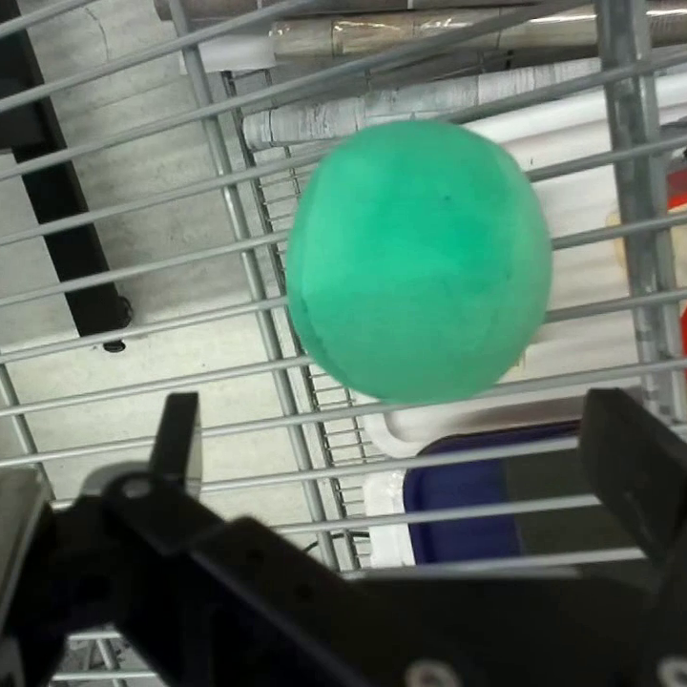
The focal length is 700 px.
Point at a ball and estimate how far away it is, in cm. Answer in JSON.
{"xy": [421, 262], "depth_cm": 15.4}
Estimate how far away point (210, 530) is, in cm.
10.0
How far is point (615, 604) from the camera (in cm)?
9.2
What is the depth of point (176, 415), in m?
0.15
